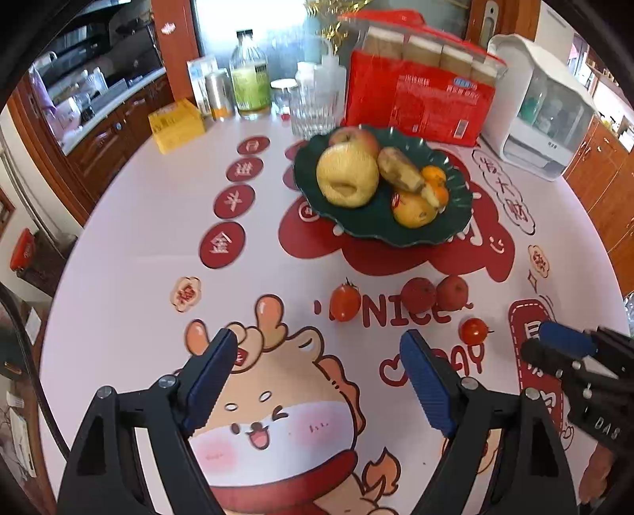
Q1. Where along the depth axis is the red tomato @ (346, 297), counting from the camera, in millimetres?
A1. Depth: 198 millimetres.

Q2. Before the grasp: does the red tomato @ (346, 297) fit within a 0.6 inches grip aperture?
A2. No.

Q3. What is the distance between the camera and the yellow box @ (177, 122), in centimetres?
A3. The depth is 34.0 centimetres.

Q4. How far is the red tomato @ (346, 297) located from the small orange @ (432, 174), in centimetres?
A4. Roughly 20.6 centimetres in a straight line.

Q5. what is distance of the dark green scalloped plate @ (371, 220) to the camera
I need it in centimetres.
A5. 25.7 centimetres.

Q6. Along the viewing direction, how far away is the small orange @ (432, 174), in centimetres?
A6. Around 27.3 centimetres.

